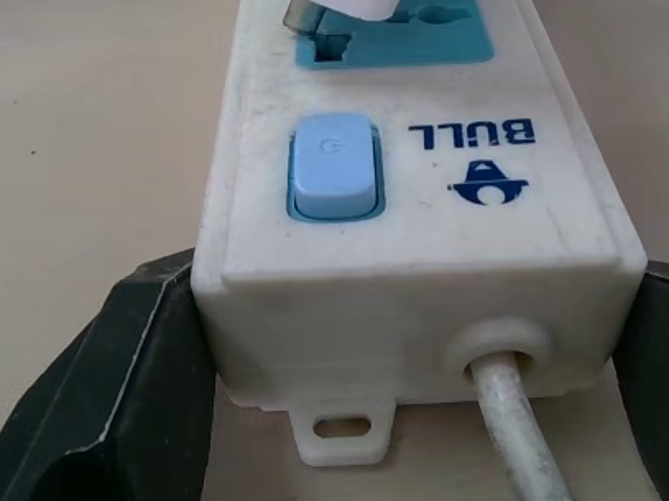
Input: What is the distance between the camera and pixel column 612, row 265? (in centimeters) Answer in JSON.
Output: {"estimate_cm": 7.6}
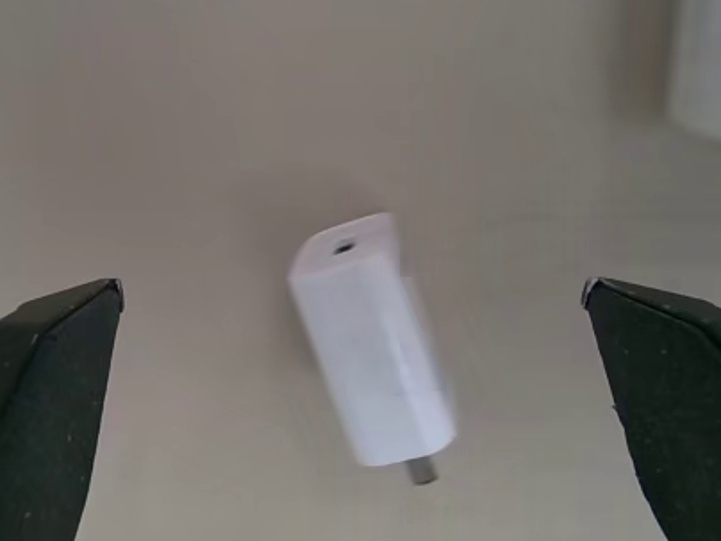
Input: What is the distance between the camera and pixel column 384, row 240? (in centimeters) Answer in JSON.
Output: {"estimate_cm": 14.9}
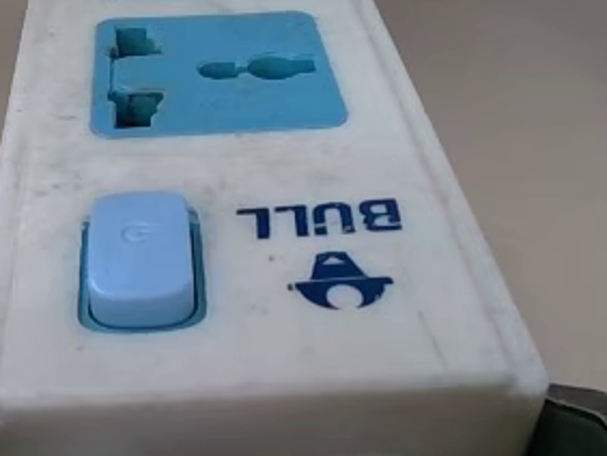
Input: What is the distance between the camera and pixel column 102, row 194? (in centimeters) Answer in JSON.
Output: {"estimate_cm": 9.5}
